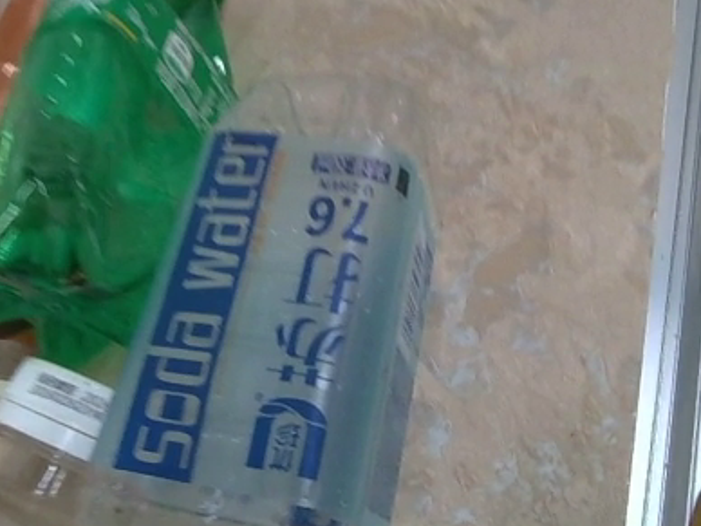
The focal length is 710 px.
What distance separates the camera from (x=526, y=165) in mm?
203

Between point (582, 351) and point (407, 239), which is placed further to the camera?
point (582, 351)

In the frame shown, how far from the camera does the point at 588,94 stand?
0.21m

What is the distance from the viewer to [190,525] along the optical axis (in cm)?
12.6

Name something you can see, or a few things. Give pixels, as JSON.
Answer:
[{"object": "soda water bottle", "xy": [270, 376]}]

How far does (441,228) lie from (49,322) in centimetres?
10.7

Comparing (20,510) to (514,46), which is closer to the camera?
(20,510)

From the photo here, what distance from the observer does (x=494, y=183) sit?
0.20 m

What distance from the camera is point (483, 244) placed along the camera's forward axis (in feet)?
0.64

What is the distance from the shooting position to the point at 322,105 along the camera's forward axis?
0.16 metres

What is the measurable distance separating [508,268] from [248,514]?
98 mm

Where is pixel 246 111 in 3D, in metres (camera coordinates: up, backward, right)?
(0.035, -0.162, -0.024)

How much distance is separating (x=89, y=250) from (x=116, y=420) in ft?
0.14

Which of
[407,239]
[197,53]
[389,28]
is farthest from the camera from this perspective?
[389,28]

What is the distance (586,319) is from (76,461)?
0.13 m

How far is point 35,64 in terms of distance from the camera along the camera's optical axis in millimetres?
172

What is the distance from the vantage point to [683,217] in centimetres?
19.2

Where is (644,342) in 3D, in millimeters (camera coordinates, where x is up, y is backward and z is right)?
(-19, -174, 71)
